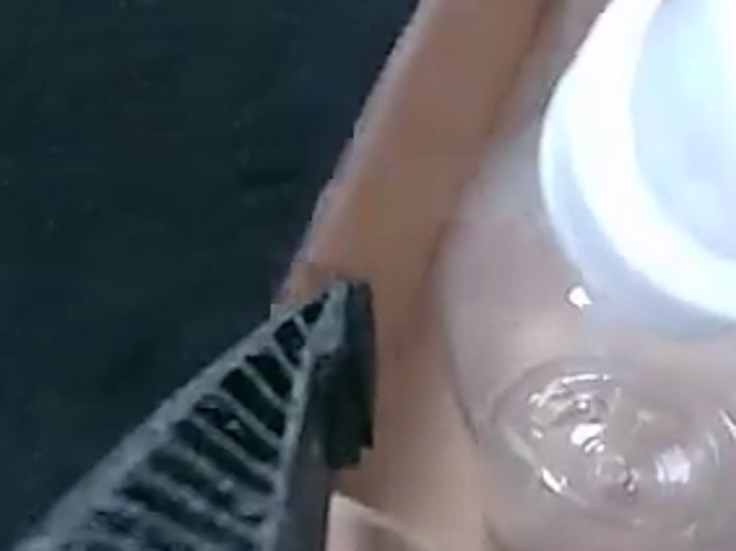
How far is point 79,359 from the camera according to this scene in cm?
20.0

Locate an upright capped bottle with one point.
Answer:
[599, 466]

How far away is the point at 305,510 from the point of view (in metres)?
0.105

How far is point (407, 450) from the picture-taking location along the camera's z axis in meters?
0.187

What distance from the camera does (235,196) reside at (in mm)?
205

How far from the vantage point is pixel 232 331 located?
0.197 m

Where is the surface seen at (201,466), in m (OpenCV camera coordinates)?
(-0.014, 0.016, 0.103)

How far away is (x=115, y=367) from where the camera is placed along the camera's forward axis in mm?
198

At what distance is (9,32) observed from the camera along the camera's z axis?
22.3 centimetres

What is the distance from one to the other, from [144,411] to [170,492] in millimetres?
97

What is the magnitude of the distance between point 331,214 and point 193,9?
3.19 inches

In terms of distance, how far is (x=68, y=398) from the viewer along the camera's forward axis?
0.648 ft

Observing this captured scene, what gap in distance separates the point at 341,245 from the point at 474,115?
4.2 cm

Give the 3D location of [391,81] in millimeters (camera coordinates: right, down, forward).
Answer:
(3, -26, 160)

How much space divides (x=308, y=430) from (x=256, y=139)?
0.107 m
